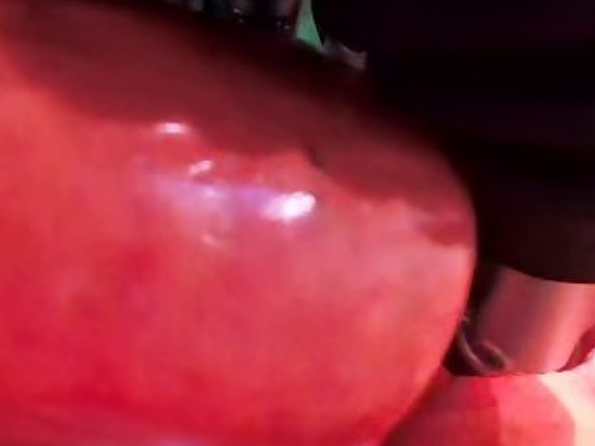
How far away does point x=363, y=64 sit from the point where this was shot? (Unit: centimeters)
It's 6.4 centimeters away.
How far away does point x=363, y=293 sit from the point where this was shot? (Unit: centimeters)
It's 5.4 centimeters away.
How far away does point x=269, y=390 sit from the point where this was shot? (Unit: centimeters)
It's 5.2 centimeters away.
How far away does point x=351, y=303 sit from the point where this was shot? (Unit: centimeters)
It's 5.4 centimeters away.
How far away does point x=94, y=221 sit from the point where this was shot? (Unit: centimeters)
It's 4.7 centimeters away.
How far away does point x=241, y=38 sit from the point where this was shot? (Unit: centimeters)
It's 6.1 centimeters away.
